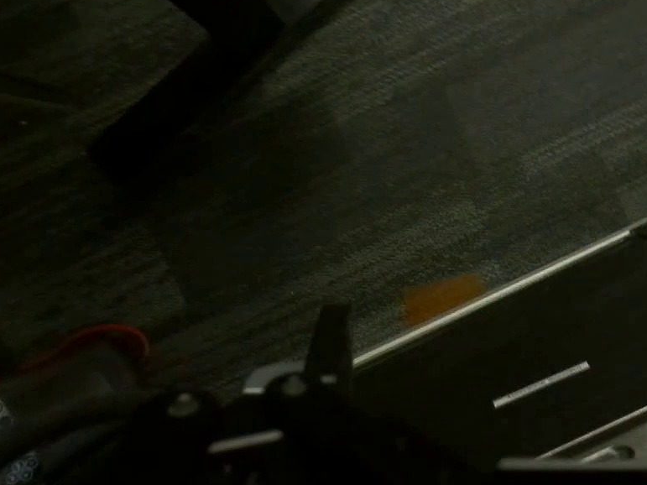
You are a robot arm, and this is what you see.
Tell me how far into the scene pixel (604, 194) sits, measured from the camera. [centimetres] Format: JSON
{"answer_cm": 98.2}

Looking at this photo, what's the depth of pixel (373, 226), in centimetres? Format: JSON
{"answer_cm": 101.7}

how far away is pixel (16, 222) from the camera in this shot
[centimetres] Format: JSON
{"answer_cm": 105.9}

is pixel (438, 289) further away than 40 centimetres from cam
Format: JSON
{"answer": true}

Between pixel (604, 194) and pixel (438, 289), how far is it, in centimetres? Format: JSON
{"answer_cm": 32.2}

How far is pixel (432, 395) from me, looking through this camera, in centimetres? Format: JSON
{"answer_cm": 62.9}

